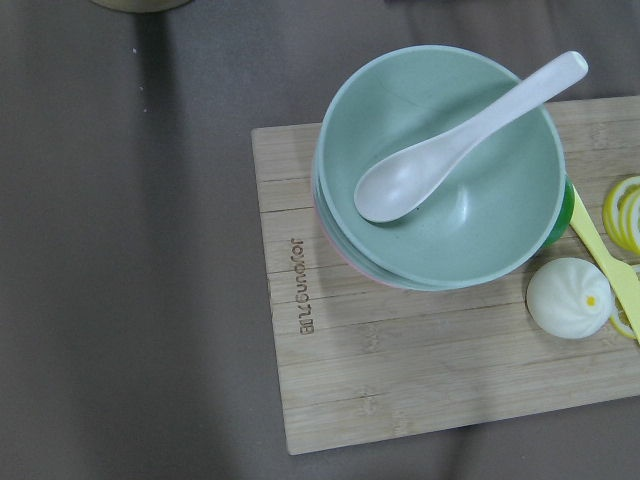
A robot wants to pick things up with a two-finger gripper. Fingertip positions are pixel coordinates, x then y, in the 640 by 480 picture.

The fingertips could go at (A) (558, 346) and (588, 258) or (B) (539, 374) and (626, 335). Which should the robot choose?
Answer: A

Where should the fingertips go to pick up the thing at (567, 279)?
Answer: [[558, 350], [564, 244]]

